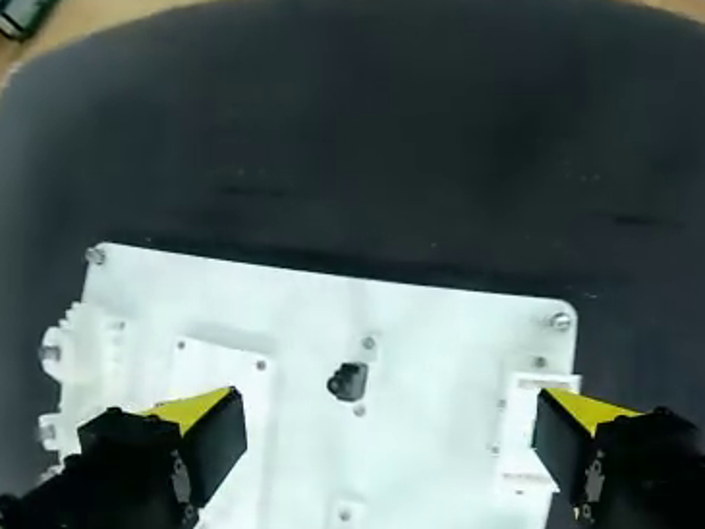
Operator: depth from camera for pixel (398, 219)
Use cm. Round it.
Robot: 20 cm
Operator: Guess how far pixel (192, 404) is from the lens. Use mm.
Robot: 95 mm
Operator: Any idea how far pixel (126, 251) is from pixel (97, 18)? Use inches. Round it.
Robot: 85 in
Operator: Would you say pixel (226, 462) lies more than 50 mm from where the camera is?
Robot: Yep
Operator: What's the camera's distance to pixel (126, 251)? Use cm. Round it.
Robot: 24 cm
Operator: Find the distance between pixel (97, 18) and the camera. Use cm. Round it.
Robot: 152 cm
